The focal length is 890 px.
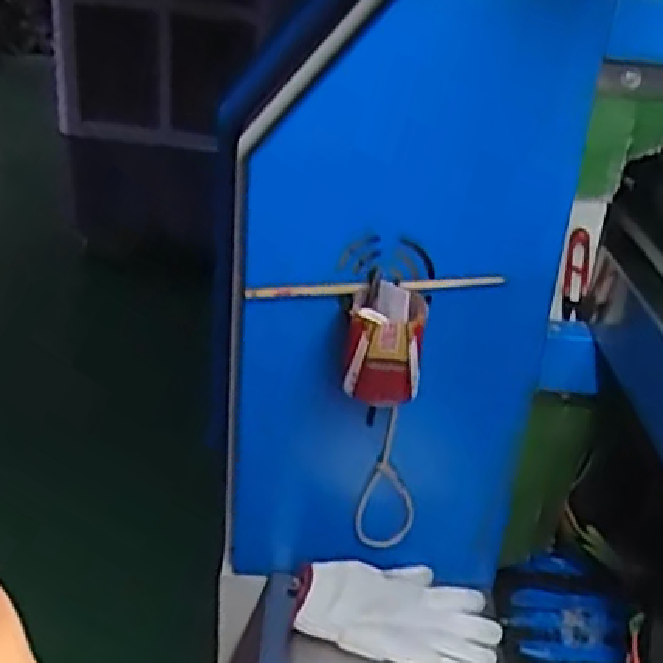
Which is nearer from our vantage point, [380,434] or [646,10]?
[646,10]

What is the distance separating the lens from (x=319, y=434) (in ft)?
2.891

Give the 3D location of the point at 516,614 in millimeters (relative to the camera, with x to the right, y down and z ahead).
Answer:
(198, 303, 940)

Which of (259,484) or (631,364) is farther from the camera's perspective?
(259,484)

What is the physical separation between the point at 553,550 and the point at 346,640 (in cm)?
30.2

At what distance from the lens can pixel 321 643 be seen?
2.750 feet

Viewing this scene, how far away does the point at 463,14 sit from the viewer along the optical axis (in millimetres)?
809

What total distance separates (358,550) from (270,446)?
139 millimetres

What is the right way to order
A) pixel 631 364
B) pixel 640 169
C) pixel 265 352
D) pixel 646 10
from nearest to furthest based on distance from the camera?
pixel 646 10, pixel 631 364, pixel 265 352, pixel 640 169

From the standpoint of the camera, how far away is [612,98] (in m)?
0.741

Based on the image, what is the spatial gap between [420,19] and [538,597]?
0.619m

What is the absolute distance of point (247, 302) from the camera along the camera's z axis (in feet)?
2.611

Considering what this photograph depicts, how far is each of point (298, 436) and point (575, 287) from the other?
12.10 inches

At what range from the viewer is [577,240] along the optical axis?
2.572ft

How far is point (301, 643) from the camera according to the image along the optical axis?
84.0cm

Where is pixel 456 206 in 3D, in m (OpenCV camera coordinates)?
(0.144, -0.144, 1.022)

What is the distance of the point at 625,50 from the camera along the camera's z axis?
0.682m

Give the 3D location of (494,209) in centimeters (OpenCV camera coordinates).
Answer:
(18.0, -13.4, 97.1)

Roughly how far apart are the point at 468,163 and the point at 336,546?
42.6cm

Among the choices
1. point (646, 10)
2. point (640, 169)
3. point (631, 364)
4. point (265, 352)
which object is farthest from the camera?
point (640, 169)

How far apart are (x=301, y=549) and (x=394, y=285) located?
317 millimetres

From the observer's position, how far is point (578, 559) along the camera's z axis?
0.994 metres

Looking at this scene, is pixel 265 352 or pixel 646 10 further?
pixel 265 352
